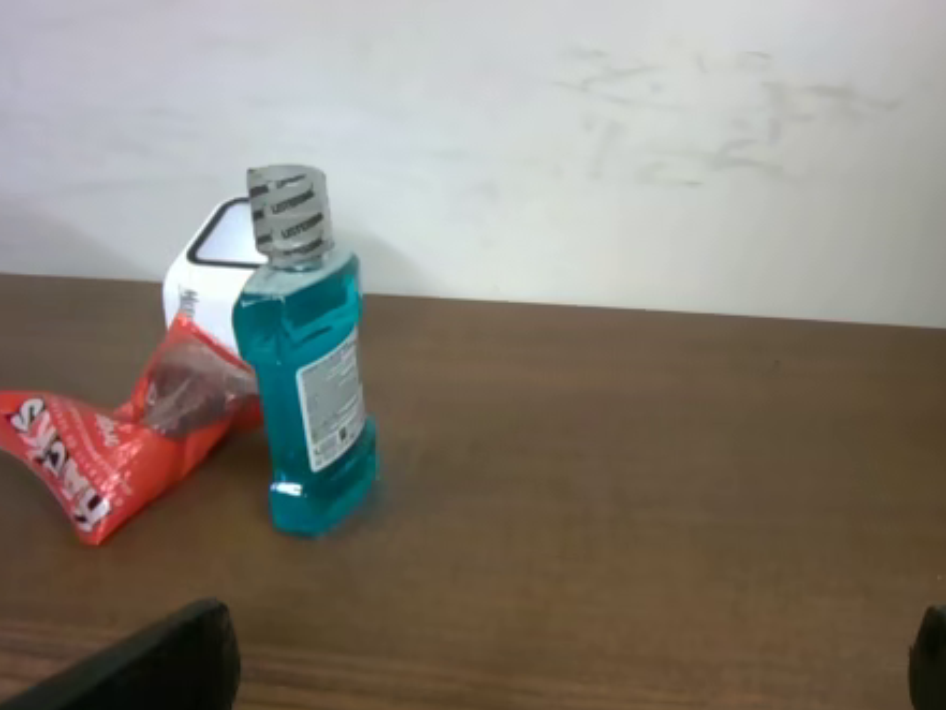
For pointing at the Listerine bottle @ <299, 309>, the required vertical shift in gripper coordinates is down.
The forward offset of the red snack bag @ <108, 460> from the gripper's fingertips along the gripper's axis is 221 mm.
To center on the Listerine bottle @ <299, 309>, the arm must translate left.
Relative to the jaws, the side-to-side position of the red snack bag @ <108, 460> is 230 mm left.
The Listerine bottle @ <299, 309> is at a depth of 298 mm.
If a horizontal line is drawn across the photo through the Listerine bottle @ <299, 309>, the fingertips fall below it.
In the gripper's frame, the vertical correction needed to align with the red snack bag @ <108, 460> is 105 mm down.
